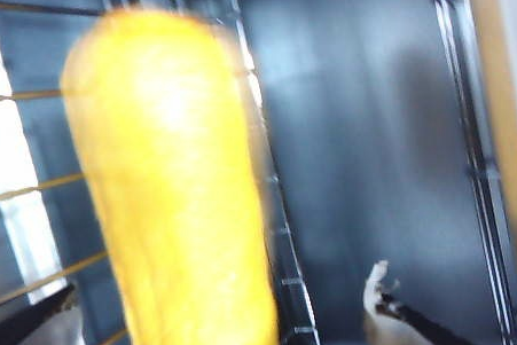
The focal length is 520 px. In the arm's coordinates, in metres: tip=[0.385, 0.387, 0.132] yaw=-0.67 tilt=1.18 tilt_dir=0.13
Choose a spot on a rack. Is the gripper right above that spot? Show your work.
Rack: pixel (283, 258)
Spot straight below the gripper: (225, 298)
Gap right in the picture ≈ 0.149 m
Gap up in the picture ≈ 0.048 m
Picture right, in the arm's axes = (cos(yaw), sin(yaw)) = (cos(-0.67), sin(-0.67)) = (0.784, -0.621)
Picture up, in the arm's axes = (-sin(yaw), cos(yaw)) = (0.621, 0.784)
Move = gap right * picture right + gap up * picture up = 0.149 * (0.784, -0.621) + 0.048 * (0.621, 0.784) = (0.147, -0.055) m
New position = tip + move = (0.385, 0.387) + (0.147, -0.055) = (0.532, 0.332) m
Distance to move = sqrt(0.147^2 + (-0.055)^2) = 0.157 m
Lined up (within 0.02 m)? 0.157 >= 0.02, so no
